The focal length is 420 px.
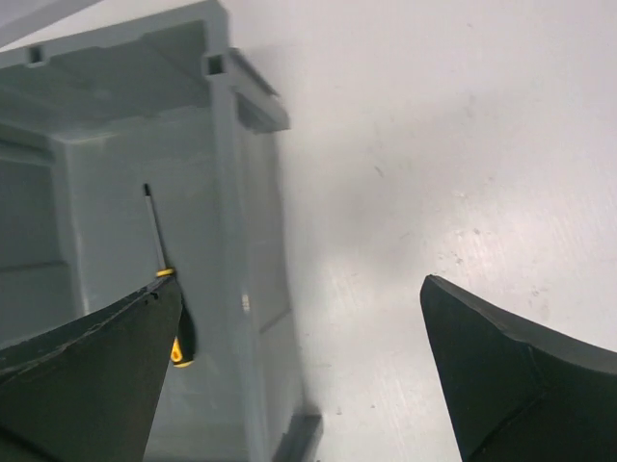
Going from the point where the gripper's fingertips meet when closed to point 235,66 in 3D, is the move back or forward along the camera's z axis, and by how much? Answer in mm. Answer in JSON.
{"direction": "forward", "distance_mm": 134}

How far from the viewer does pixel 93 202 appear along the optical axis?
18.80 inches

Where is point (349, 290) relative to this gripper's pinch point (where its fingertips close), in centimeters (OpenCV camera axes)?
(4.4, 4.2, 27.6)

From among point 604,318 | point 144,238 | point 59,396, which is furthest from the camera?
point 144,238

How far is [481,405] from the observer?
0.332 feet

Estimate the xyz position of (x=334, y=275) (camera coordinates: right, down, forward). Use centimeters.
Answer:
(2.6, 4.6, 42.8)

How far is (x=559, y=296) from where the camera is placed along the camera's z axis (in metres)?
0.387

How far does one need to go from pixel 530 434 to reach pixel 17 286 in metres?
0.466

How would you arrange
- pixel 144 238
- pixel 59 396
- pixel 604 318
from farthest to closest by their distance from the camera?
pixel 144 238, pixel 604 318, pixel 59 396

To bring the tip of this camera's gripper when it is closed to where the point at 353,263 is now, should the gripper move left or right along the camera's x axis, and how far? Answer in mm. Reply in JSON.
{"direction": "right", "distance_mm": 48}

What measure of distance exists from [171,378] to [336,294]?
0.697 ft

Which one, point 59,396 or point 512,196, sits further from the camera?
point 512,196

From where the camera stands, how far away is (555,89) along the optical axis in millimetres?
385

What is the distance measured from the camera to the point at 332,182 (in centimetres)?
42.7

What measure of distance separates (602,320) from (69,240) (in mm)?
560

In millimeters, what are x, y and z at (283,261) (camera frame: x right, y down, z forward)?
(-25, 31, 428)

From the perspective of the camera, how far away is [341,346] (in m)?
0.428

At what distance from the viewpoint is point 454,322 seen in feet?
0.389

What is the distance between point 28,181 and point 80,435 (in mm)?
441

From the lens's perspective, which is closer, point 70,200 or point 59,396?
point 59,396

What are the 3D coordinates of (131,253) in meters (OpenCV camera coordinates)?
(-0.201, 0.026, 0.469)

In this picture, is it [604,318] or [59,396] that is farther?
[604,318]

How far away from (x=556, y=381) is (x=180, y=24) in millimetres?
295

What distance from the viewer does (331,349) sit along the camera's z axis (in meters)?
0.430

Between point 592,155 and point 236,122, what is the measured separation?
0.325m

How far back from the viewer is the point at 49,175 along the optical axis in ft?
1.522

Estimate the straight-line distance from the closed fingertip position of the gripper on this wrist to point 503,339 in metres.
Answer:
0.075
